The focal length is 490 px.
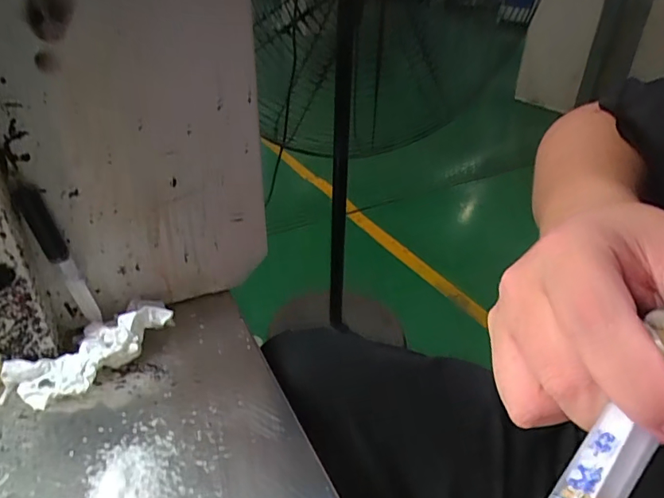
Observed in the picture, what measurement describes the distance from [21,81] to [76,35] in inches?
1.95

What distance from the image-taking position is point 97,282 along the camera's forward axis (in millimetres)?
409

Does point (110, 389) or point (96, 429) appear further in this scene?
point (110, 389)

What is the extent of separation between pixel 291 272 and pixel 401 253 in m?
0.39

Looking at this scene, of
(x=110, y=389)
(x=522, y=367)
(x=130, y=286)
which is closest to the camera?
(x=522, y=367)

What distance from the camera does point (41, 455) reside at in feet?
1.06

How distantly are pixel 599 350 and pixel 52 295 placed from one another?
1.310 feet

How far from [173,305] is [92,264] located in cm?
8.4

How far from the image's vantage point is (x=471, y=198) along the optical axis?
2433mm

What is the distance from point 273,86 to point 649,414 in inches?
33.79

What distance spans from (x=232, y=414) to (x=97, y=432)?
94mm

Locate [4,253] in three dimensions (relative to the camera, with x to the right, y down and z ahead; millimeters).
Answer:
(-224, 3, 326)

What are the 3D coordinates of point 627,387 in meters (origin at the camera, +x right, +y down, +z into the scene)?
(0.085, 0.040, 0.142)

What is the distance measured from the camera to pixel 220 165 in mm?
410

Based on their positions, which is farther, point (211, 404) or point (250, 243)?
point (250, 243)

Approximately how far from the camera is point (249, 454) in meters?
0.33

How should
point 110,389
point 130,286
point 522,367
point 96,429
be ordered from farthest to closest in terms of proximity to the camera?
1. point 130,286
2. point 110,389
3. point 96,429
4. point 522,367

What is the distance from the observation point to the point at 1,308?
13.54 inches

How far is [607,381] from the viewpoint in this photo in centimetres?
14.5

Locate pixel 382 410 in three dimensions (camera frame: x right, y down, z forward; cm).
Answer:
(4.1, 13.4, 40.6)

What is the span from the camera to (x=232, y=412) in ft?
1.18

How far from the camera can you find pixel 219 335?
1.398 feet
